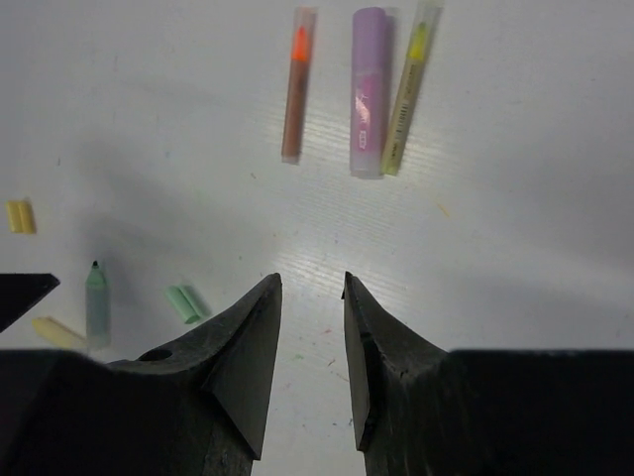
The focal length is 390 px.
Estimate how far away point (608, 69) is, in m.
0.230
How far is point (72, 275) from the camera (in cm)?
46.4
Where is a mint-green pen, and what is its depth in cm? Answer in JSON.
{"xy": [97, 297], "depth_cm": 44.3}
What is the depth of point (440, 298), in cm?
28.5
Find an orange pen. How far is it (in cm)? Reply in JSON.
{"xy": [289, 156], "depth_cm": 31.9}
